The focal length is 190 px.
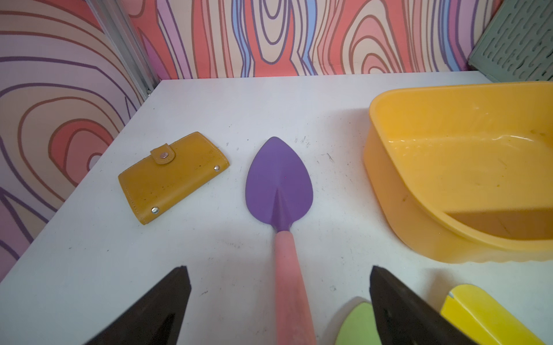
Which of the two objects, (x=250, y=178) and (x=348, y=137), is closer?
(x=250, y=178)

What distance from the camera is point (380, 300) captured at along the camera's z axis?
0.282ft

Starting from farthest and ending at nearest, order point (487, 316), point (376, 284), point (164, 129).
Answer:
point (164, 129), point (487, 316), point (376, 284)

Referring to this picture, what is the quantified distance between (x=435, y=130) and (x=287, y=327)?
10.44 inches

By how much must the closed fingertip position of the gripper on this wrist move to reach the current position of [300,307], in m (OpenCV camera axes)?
(0.016, 0.040, 0.039)

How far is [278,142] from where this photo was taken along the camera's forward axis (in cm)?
26.4

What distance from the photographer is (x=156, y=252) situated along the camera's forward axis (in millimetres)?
179

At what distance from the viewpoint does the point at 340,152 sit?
0.25 meters

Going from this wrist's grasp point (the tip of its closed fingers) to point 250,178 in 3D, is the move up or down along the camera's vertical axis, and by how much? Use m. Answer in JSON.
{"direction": "up", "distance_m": 0.041}

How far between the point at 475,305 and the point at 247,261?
0.561 ft

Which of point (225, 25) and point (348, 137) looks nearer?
point (348, 137)

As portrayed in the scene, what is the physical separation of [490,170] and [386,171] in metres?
0.15

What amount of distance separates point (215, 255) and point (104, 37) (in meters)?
0.39

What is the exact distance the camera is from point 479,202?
194 mm

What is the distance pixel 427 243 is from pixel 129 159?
342 millimetres

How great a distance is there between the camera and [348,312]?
0.478 feet

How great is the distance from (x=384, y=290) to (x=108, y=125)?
0.43 m

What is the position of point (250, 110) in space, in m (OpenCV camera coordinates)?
(-0.044, -0.091, 0.318)

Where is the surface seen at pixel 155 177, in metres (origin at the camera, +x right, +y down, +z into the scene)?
(-0.136, 0.008, 0.216)

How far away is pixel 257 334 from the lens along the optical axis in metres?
0.14

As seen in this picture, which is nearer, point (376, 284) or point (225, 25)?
point (376, 284)

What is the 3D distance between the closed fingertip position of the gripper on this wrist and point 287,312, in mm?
56

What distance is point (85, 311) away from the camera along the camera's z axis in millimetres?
153

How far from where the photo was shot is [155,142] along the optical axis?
0.916 feet

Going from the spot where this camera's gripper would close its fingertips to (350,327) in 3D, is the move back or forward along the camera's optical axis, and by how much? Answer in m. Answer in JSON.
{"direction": "forward", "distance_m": 0.042}

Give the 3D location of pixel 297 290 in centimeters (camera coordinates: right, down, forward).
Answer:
(1.5, 8.3, 14.2)

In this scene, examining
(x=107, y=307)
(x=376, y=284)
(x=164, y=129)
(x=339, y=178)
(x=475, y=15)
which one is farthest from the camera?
(x=475, y=15)
